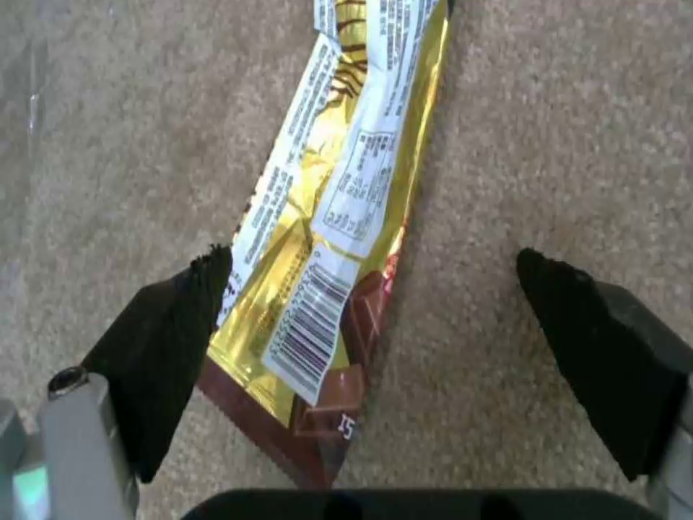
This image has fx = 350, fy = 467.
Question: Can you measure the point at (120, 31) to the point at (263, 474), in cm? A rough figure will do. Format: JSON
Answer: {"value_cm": 20}

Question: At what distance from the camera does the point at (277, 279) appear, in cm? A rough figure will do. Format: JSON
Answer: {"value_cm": 14}

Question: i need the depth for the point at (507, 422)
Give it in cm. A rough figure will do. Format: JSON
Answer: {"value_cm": 12}

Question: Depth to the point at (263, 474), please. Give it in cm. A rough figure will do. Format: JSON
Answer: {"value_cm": 14}

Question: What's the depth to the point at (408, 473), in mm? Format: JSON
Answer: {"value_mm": 121}

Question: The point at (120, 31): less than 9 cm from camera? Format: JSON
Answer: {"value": false}

